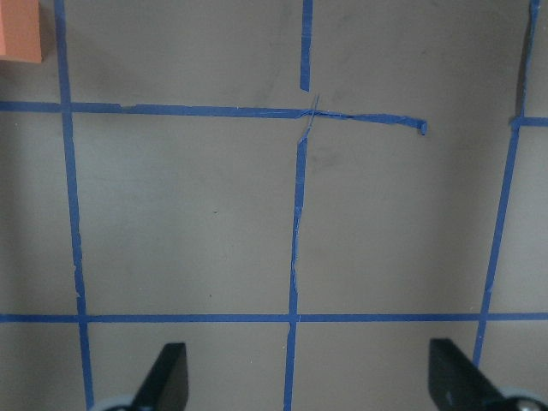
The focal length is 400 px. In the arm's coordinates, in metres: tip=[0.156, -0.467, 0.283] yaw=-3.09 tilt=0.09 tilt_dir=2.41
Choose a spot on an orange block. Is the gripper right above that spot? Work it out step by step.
Orange block: at (20, 20)
Where the gripper would land: (271, 215)
Gap right in the picture ≈ -0.224 m
Gap up in the picture ≈ 0.195 m
Picture right, in the arm's axes = (cos(yaw), sin(yaw)) = (cos(-3.09), sin(-3.09)) = (-0.999, -0.052)
Picture up, in the arm's axes = (-sin(yaw), cos(yaw)) = (0.052, -0.999)
Move = gap right × picture right + gap up × picture up = -0.224 × (-0.999, -0.052) + 0.195 × (0.052, -0.999) = (0.234, -0.183) m
Goal = tip + move = (0.156, -0.467) + (0.234, -0.183) = (0.390, -0.650) m
Length of the move = √(0.234² + (-0.183)²) = 0.297 m
Lined up (within 0.02 m)? 0.297 ≥ 0.02, so no
